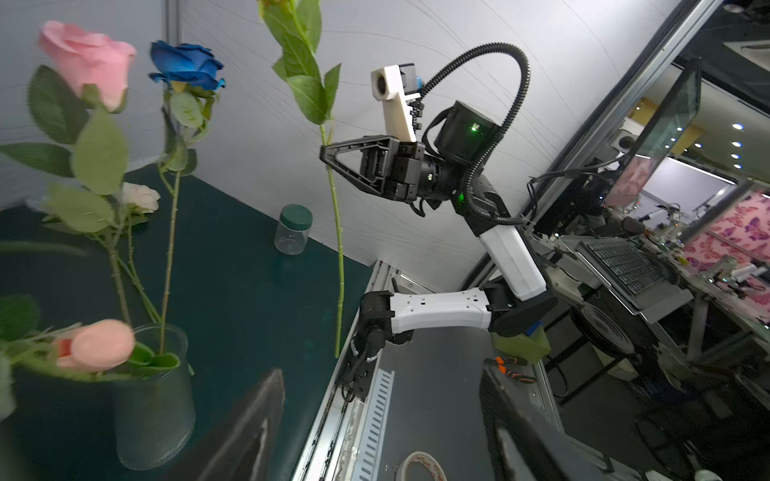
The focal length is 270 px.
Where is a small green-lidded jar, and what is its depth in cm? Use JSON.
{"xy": [295, 221], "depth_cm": 69.0}
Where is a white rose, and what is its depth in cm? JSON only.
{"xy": [140, 196], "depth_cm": 63.4}
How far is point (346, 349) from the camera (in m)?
0.600
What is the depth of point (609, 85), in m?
0.554
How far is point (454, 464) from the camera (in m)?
0.511
